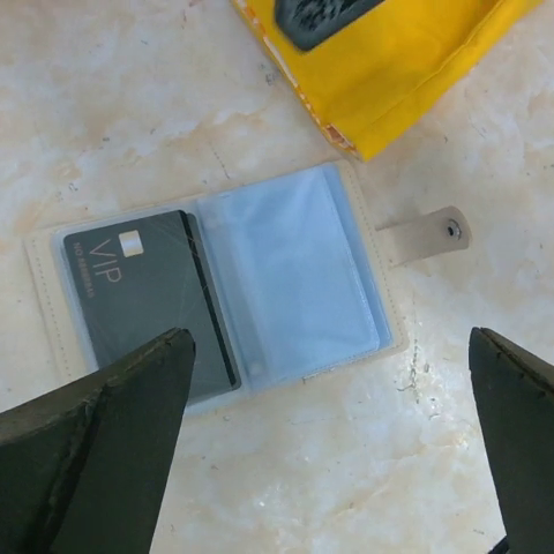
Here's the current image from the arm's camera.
If a marble started at the dark grey card at (x=143, y=302) and rolled straight toward the left edge of the photo, would it cross the photo's centre line?
no
If a vertical crop line were drawn between the light blue card at (x=293, y=283) and the dark grey card at (x=143, y=302), which side, right or left, should you keep to retain the light blue card at (x=293, y=283)?
right
